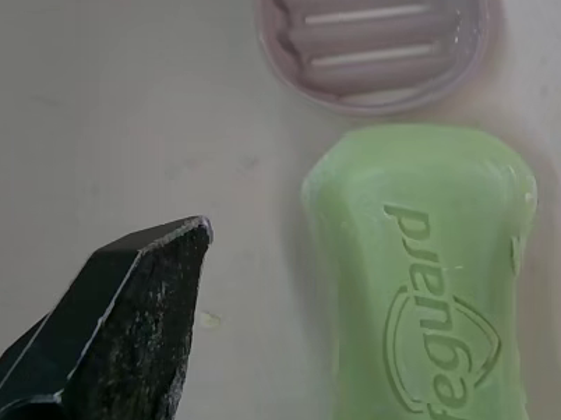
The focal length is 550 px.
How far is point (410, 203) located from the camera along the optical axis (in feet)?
0.337

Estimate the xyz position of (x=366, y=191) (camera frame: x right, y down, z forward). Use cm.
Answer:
(1.7, -0.4, 10.5)

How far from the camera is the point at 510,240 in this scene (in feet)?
0.333

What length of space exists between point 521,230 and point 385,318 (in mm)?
33

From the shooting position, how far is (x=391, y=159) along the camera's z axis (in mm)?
106

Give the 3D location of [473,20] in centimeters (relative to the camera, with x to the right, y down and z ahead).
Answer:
(5.2, -5.2, 14.1)

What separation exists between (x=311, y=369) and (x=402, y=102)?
70 mm

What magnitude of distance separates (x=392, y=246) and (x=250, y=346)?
0.046 m

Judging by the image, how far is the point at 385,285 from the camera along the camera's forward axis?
0.328ft

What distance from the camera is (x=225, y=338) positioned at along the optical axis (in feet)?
0.422

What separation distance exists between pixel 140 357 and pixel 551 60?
0.126 metres

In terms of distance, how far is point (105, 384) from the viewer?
65 millimetres

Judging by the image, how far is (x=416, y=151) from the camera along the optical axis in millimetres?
107

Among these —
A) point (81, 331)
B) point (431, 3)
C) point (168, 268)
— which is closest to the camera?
point (81, 331)

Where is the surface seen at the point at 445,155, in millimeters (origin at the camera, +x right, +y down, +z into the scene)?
(33, -11, 106)

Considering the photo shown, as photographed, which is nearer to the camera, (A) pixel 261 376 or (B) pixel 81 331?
(B) pixel 81 331

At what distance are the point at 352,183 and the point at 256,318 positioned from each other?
1.70 inches

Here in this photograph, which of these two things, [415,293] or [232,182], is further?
[232,182]

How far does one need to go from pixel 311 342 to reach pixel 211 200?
0.042 m

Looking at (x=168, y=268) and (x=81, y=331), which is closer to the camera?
(x=81, y=331)

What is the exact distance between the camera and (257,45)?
148mm

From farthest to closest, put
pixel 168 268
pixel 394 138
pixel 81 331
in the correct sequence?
pixel 394 138 > pixel 168 268 > pixel 81 331

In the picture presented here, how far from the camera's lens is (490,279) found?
0.324 feet
